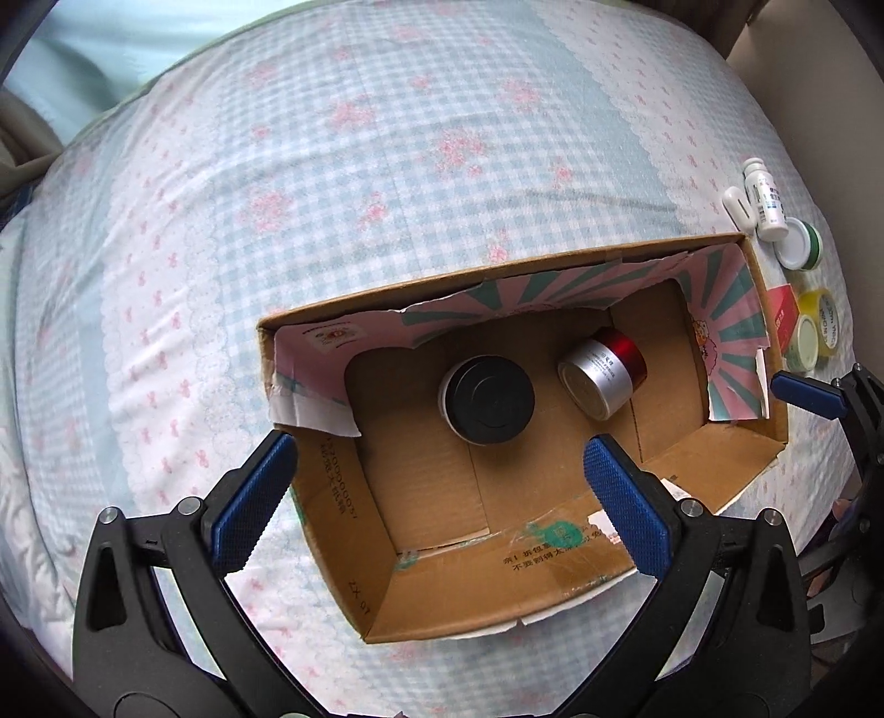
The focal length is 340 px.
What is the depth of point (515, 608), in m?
0.126
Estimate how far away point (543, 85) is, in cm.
27.0
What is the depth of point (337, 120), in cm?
25.4
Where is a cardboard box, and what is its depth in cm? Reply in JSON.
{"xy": [354, 564], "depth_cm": 14.3}
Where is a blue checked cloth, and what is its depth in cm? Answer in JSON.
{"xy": [332, 166], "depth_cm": 24.8}
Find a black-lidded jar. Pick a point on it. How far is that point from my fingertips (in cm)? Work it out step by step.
Where the fingertips would meet: pixel (441, 426), depth ≈ 13.1 cm
Black-lidded jar: pixel (488, 399), depth ≈ 18.4 cm
Forward = object depth − fingertip depth = 18.4 − 13.1 = 5.3 cm
Right of the fingertips ≈ 2.6 cm
Down from the fingertips ≈ -0.1 cm
Total distance = √(forward² + right² + down²) = √(5.3² + 2.6² + (-0.1)²) = 5.9 cm
